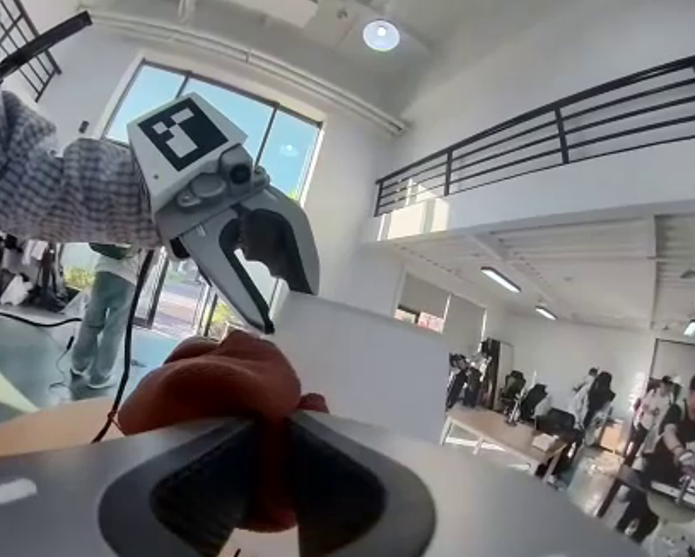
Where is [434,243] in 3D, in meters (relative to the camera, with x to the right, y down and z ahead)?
(1.264, -0.500, 3.782)

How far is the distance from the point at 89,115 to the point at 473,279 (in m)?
6.798

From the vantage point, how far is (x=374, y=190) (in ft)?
14.682

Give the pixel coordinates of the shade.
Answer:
(367,361)

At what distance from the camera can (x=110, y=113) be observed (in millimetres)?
2360

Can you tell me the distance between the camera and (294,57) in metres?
3.506

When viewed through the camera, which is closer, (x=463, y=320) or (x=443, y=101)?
(x=443, y=101)

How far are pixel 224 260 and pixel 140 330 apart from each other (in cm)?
373.1

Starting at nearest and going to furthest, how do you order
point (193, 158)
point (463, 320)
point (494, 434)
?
point (193, 158) < point (494, 434) < point (463, 320)

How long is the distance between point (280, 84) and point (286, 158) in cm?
129.0

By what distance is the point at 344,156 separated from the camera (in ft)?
13.823

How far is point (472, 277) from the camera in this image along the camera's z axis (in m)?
4.722

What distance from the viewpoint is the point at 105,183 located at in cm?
16.7

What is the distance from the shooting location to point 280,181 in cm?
394.0

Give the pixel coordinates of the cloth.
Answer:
(222, 378)

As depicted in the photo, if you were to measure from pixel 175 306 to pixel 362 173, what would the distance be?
3.812m

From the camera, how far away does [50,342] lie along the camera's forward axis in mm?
1297

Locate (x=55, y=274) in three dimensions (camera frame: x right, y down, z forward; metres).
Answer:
(-3.556, -0.089, 1.902)

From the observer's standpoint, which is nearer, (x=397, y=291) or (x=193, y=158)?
(x=193, y=158)
